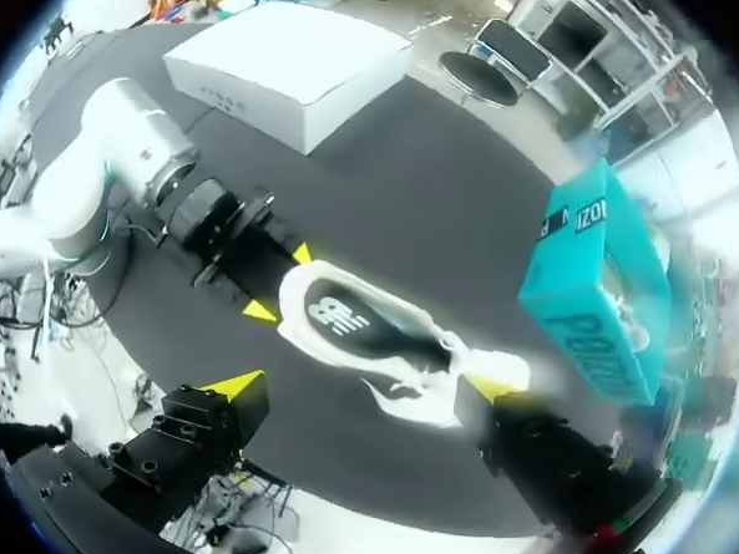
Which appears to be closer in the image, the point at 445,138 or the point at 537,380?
the point at 537,380

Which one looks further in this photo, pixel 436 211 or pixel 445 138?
pixel 445 138

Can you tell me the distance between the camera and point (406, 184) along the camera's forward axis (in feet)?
1.205

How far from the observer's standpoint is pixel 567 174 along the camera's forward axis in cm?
159.0

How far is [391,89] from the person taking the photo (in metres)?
0.408

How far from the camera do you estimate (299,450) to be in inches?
10.70

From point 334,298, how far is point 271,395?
0.478ft

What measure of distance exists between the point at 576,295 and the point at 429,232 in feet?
0.727

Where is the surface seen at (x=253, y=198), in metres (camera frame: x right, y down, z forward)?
(-0.124, -0.085, 0.255)

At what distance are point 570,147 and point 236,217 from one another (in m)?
2.743

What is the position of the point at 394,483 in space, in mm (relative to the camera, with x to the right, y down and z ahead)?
(36, 289, 283)

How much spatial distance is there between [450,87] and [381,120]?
5.699 ft

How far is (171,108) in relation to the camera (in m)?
0.320

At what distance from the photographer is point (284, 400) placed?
0.925 feet

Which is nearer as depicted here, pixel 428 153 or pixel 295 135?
pixel 295 135

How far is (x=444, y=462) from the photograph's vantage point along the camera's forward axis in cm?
30.1

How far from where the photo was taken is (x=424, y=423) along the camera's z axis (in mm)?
305
